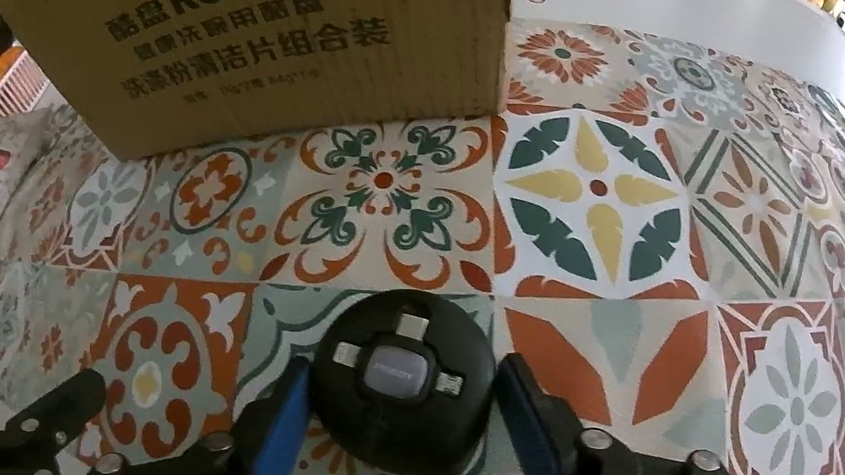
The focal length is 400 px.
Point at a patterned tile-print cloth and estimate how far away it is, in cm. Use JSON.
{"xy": [686, 232], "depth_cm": 13.4}
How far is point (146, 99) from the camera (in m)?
0.159
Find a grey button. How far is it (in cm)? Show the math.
Position in the image: (397, 371)
Opposite edges: (367, 362), (424, 381)
Apparent span = sqrt((424 - 367)**2 + (381 - 362)**2) = 60 px
Physical span ~ 1.6 cm
Distance = focal length * physical span / apparent span = 400 * 1.6 / 60 = 10.7 cm
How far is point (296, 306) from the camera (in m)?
0.144
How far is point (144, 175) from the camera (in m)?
0.196
